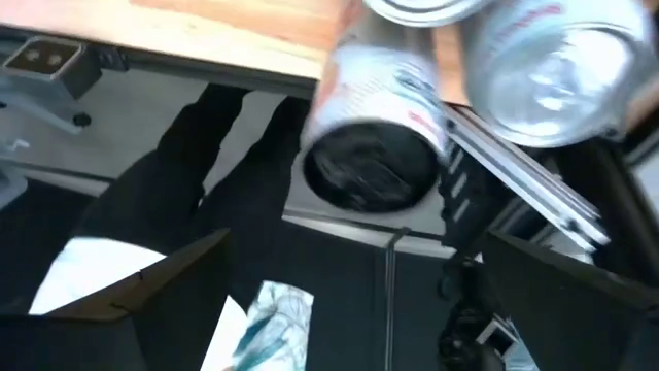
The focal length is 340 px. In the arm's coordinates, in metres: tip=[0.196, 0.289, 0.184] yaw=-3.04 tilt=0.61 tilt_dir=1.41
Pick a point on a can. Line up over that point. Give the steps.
Can: pixel (559, 56)
Going straight down, the gripper lands at: (380, 156)
Offset right in the picture ≈ 0.058 m
Offset up in the picture ≈ 0.031 m
Picture right, in the arm's axes = (cos(yaw), sin(yaw)) = (cos(-3.04), sin(-3.04)) = (-0.995, -0.101)
Picture up, in the arm's axes = (-sin(yaw), cos(yaw)) = (0.101, -0.995)
Move = offset right * picture right + offset up * picture up = 0.058 * (-0.995, -0.101) + 0.031 * (0.101, -0.995) = (-0.055, -0.037) m
Goal = tip + move = (0.196, 0.289) + (-0.055, -0.037) = (0.141, 0.252) m
Length of the move = sqrt((-0.055)^2 + (-0.037)^2) = 0.066 m
Lined up already (within 0.02 m)? 0.066 >= 0.02, so no
